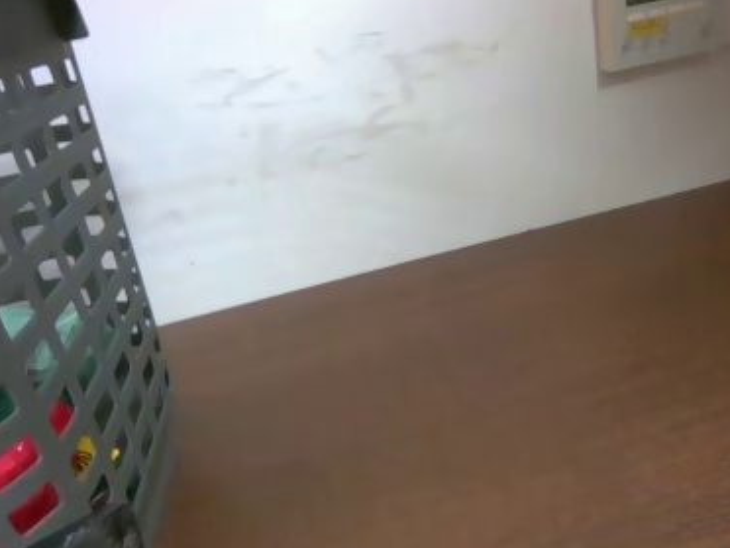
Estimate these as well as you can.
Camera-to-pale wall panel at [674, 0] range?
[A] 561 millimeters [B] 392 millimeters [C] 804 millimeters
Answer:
[A]
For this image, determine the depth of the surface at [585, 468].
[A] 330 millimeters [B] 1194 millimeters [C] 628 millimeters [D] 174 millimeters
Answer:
[A]
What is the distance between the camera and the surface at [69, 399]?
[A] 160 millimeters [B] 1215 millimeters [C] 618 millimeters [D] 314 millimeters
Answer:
[D]
